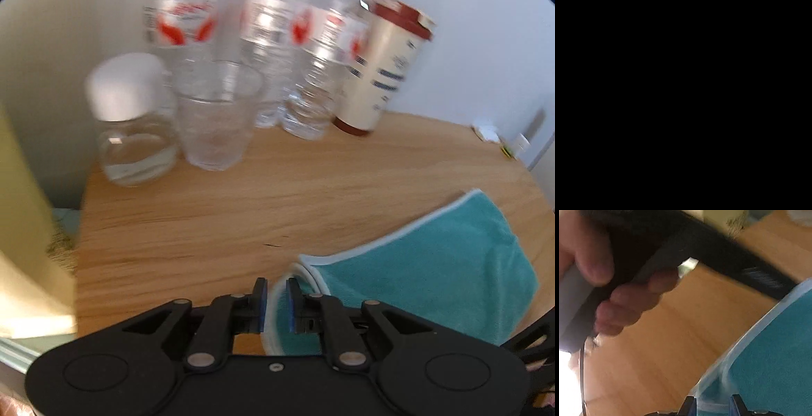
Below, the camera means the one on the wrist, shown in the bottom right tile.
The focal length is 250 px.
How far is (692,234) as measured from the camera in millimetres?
133

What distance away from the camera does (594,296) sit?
0.504 ft

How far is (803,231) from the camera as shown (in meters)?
0.32

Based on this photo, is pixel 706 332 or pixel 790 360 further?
pixel 706 332

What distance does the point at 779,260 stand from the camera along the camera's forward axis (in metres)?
0.29

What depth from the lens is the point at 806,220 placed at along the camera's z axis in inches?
12.56

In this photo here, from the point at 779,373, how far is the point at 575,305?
0.555 ft

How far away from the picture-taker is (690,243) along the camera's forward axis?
137 millimetres

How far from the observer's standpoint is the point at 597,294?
0.507ft

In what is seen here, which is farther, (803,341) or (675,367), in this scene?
(675,367)

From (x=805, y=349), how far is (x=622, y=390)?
19.1 centimetres

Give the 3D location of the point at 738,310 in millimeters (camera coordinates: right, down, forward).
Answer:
(57, -3, 267)

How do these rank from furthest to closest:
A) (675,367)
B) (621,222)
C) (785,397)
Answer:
(675,367), (785,397), (621,222)

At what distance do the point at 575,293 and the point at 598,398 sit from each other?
0.16 m

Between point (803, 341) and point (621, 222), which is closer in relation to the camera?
point (621, 222)

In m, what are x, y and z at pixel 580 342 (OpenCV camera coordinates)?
(-0.078, 0.020, 0.174)

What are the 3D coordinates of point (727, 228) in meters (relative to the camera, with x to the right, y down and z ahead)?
(0.062, -0.132, 0.372)

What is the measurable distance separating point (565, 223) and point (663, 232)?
0.06 metres

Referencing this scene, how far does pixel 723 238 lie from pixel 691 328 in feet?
0.50

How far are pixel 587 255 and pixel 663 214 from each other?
0.05m

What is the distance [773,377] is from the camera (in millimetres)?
199

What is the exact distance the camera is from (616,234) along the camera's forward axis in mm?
137

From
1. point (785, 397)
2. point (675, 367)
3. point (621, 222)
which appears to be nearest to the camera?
point (621, 222)
